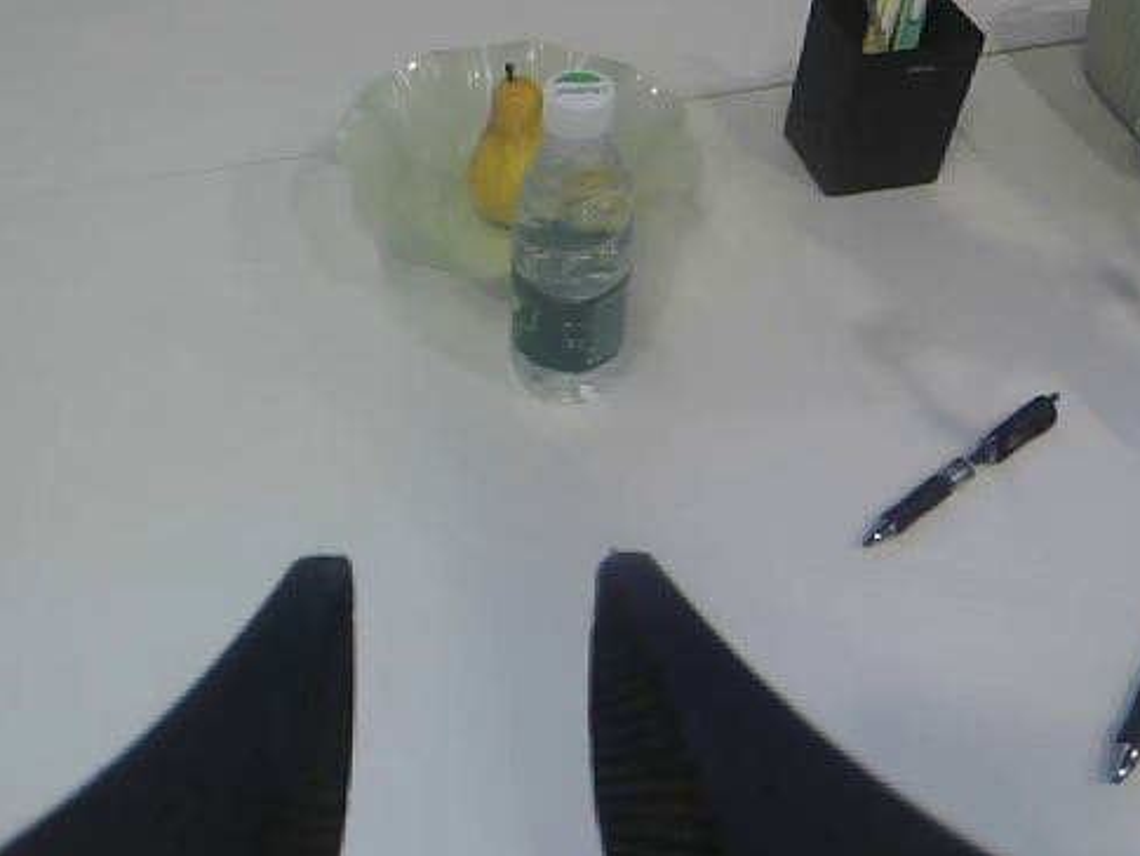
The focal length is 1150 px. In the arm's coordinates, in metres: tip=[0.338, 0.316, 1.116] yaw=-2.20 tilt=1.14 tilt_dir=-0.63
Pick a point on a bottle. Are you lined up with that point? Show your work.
Bottle: pixel (572, 231)
Where the gripper would land if lowered straight down: below the picture
Error right in the picture ≈ 0.053 m
Error up in the picture ≈ 0.344 m
Picture right, in the arm's axes = (cos(yaw), sin(yaw)) = (cos(-2.20), sin(-2.20)) = (-0.589, -0.808)
Picture up, in the arm's axes = (-sin(yaw), cos(yaw)) = (0.808, -0.589)
Move = error right · picture right + error up · picture up = 0.053 · (-0.589, -0.808) + 0.344 · (0.808, -0.589) = (0.247, -0.245) m
Target = tip + move = (0.338, 0.316) + (0.247, -0.245) = (0.585, 0.071) m
Length of the move = √(0.247² + (-0.245)²) = 0.348 m
Lined up (within 0.02 m)? 0.348 ≥ 0.02, so no
